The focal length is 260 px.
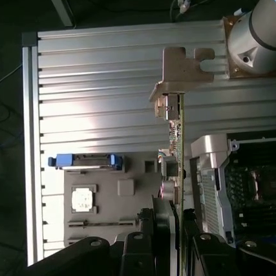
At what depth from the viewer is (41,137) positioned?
603mm

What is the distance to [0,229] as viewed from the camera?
1.36 m

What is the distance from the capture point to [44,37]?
2.090 feet

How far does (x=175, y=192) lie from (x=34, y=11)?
173.0 centimetres

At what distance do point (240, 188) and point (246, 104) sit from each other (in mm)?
199

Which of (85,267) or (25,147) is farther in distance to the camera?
(25,147)

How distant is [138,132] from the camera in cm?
59.4

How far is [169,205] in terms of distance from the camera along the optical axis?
14.6 centimetres

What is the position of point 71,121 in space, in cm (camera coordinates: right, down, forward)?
(-15.6, -3.9, 60.4)

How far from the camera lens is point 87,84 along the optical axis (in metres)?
0.61

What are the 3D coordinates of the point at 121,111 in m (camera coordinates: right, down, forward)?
(-0.039, -0.062, 0.602)

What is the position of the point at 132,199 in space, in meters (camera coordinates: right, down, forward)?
(-0.011, 0.137, 0.566)

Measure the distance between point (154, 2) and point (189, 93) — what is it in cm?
109.2

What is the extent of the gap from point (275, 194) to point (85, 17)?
1381 mm

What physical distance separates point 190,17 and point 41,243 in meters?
1.35

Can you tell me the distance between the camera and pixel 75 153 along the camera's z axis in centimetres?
59.3

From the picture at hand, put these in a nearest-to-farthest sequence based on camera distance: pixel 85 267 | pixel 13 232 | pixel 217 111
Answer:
pixel 85 267 → pixel 217 111 → pixel 13 232

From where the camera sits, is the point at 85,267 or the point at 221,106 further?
the point at 221,106

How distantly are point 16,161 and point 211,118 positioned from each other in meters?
1.18

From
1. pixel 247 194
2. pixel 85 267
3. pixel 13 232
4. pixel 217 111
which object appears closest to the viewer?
pixel 85 267

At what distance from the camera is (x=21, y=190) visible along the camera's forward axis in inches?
54.46

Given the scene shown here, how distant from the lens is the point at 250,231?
20.89 inches

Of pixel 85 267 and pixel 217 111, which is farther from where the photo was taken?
pixel 217 111
